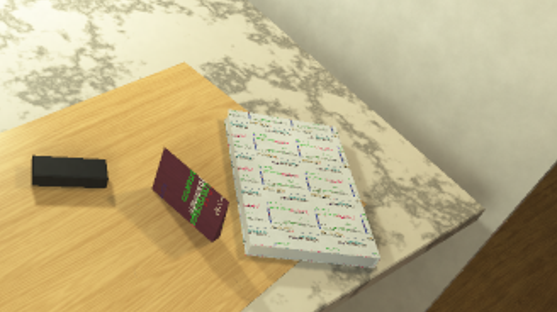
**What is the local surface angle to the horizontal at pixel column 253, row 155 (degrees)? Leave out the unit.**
0

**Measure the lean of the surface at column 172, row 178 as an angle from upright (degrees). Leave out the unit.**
0

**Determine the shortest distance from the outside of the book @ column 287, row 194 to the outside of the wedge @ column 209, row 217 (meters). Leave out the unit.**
0.026

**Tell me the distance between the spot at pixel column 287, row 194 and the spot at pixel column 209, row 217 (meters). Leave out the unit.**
0.118

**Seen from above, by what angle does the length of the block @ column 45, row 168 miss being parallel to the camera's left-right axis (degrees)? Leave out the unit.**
17

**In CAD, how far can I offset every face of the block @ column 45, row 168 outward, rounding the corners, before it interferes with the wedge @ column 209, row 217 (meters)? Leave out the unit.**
0.050

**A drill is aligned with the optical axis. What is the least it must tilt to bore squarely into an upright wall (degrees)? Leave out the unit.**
38

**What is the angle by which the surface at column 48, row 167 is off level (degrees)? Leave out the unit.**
2

